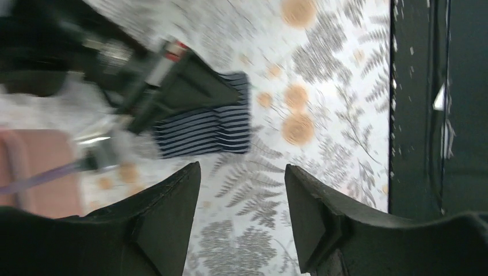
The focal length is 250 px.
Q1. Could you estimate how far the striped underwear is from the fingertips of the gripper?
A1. Something like 17.8 cm.

